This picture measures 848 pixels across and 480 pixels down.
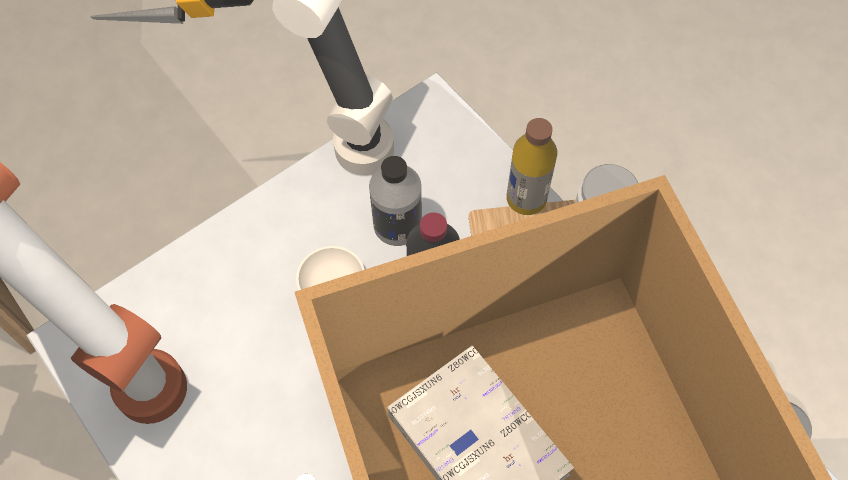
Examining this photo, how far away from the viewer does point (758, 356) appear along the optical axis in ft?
2.871

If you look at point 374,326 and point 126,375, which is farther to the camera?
point 374,326

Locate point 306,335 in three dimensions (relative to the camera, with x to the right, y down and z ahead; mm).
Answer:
(-142, 116, 1125)

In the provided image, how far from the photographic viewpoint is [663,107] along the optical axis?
2324mm

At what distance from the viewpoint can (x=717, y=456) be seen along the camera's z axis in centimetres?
102.4

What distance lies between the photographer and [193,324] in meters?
1.132

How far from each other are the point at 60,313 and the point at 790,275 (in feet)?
5.614

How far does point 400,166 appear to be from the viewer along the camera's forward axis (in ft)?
3.509

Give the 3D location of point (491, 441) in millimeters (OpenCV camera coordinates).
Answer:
(74, 222, 1023)

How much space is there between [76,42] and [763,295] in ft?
5.977

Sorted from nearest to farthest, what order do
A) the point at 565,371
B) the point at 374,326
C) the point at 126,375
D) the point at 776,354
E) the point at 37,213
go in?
the point at 126,375
the point at 374,326
the point at 565,371
the point at 776,354
the point at 37,213

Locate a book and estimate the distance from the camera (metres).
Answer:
[475, 427], 1.031 metres

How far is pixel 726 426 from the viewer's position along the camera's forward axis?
97.6cm

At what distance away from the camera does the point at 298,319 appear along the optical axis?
1.134 metres

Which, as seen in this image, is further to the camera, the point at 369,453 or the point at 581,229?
the point at 369,453

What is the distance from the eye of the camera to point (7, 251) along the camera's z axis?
0.780m

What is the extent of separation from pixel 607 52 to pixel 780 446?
1.684 meters

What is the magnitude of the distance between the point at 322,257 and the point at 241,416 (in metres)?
0.218
